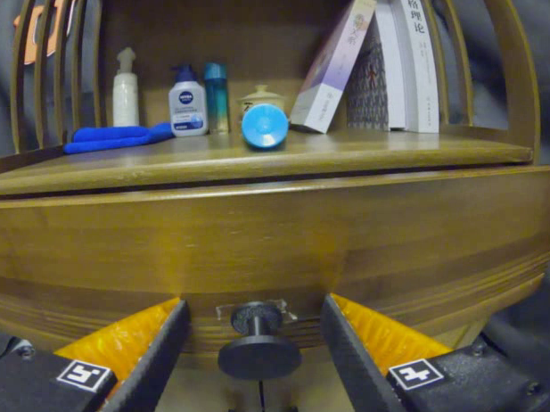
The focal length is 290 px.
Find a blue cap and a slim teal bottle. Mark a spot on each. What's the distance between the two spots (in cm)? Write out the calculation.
Blue cap: pixel (266, 121), depth ≈ 18.9 cm
Slim teal bottle: pixel (215, 70), depth ≈ 44.6 cm
Difference across the image ≈ 19.5 cm
Depth difference = 44.6 − 18.9 = 25.7 cm
Total distance = √(difference across the image² + depth difference²) = √(19.5² + 25.7²) = 32.3 cm
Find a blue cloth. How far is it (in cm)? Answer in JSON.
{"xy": [92, 139], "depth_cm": 35.3}
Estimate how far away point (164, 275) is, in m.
0.136
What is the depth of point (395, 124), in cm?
34.8
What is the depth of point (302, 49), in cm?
47.1
